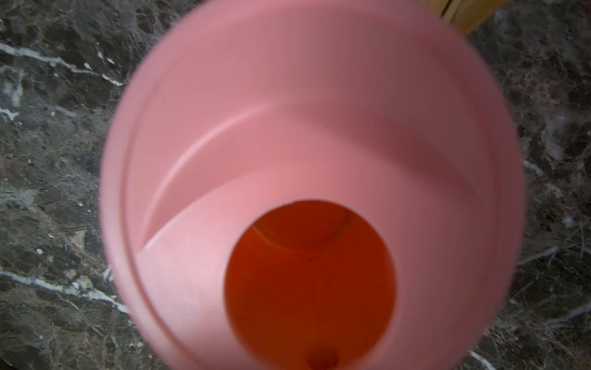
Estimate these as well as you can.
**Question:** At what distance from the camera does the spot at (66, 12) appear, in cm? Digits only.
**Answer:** 16.1

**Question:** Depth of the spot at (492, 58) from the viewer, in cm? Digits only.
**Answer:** 15.5

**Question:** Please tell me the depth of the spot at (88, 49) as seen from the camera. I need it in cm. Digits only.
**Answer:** 16.3

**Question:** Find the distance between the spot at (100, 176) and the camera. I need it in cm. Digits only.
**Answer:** 16.8

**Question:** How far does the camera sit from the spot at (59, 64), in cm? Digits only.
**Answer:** 16.4

